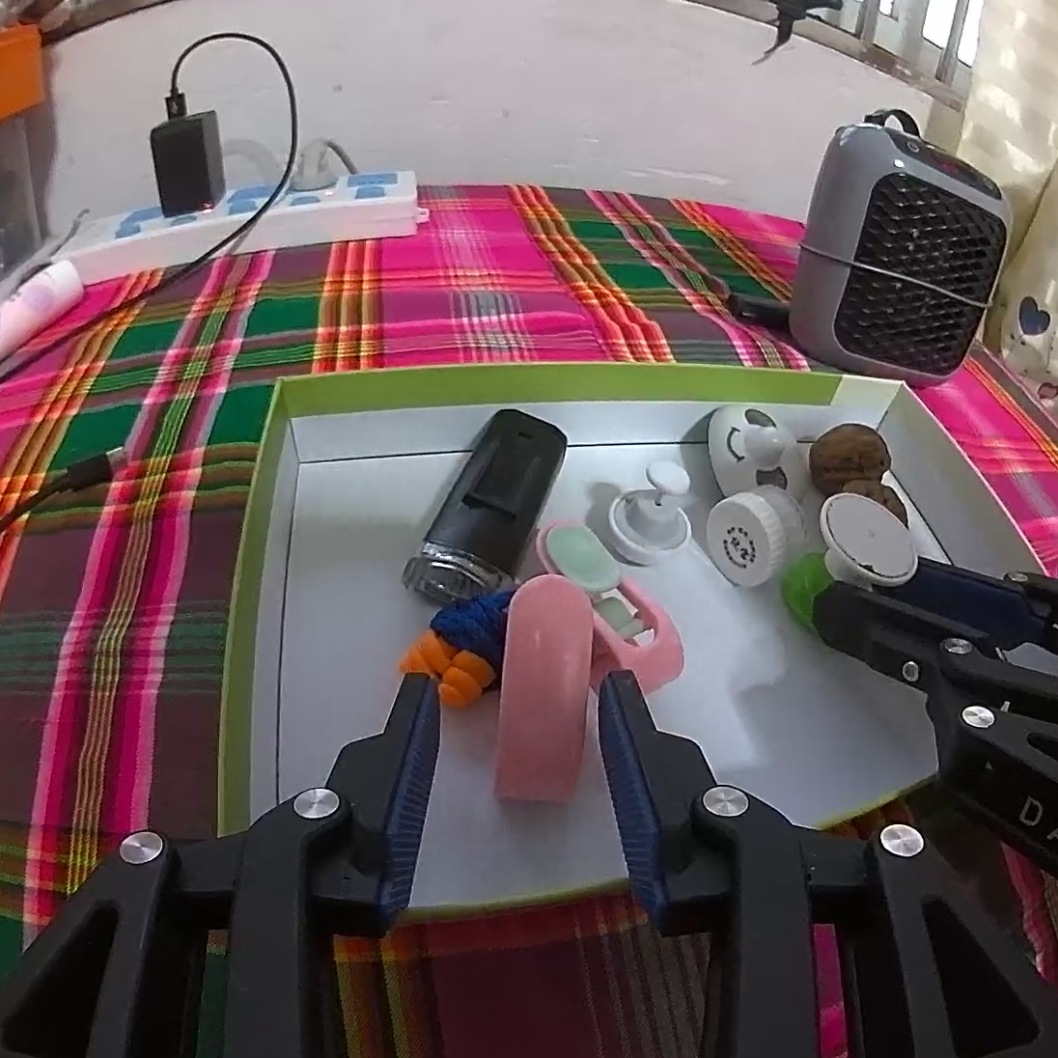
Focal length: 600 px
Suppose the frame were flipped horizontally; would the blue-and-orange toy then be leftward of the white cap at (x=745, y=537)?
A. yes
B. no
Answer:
B. no
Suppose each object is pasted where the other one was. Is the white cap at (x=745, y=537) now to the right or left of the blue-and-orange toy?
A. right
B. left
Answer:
B. left
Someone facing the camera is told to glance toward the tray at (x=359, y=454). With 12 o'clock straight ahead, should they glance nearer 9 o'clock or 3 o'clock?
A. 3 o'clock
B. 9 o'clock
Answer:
A. 3 o'clock
